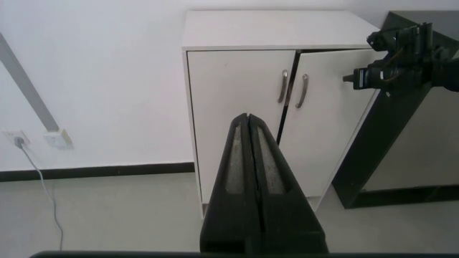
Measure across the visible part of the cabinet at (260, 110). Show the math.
True size ≈ 48.0 cm
Endpoints: (188, 110), (367, 110)
Apparent size = 367 - 188 = 179 px
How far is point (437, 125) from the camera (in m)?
0.726
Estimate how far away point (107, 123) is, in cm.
91.7
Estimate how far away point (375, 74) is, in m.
0.441
